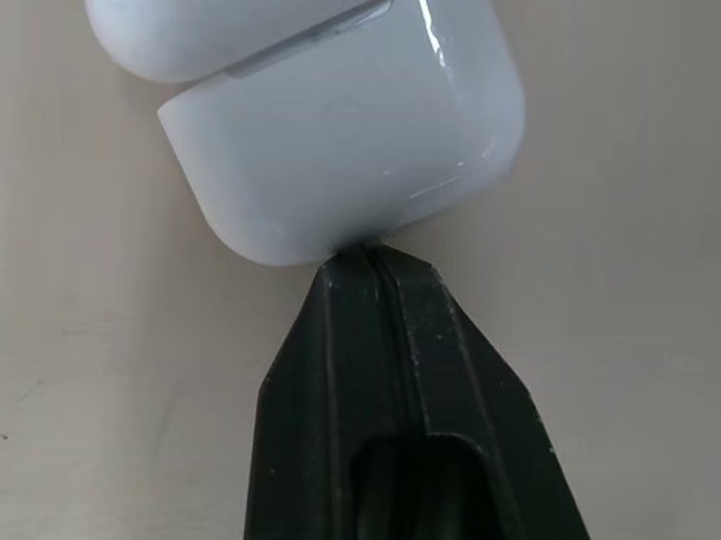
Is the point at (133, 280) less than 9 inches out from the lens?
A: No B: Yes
B
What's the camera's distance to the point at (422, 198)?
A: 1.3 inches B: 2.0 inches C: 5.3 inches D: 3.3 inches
D
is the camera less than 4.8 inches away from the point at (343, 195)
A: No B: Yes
B
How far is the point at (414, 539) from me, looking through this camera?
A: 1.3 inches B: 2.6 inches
B
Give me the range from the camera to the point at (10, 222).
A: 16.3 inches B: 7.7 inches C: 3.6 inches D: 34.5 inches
C
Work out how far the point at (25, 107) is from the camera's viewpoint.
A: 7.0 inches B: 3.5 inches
B
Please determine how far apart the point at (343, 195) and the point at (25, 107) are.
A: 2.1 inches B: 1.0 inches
A
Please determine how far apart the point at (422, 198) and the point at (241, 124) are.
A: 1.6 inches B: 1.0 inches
B
